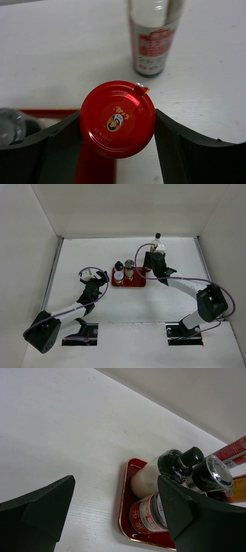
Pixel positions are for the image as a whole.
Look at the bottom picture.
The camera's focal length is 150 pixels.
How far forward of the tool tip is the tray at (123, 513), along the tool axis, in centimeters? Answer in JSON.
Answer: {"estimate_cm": 1.8}
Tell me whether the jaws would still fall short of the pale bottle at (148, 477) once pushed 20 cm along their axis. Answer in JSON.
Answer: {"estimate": false}
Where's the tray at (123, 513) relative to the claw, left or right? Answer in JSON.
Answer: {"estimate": "right"}
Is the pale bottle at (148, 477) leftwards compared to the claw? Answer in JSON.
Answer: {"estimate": false}
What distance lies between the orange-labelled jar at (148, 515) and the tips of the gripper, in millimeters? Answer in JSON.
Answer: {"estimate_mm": 112}
